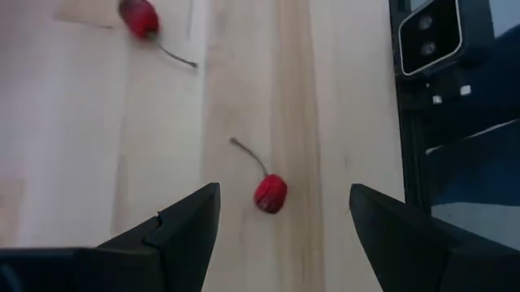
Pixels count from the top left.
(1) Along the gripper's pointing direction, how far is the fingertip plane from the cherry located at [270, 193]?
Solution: 35 millimetres.
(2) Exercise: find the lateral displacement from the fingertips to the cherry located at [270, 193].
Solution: 6 millimetres to the left.
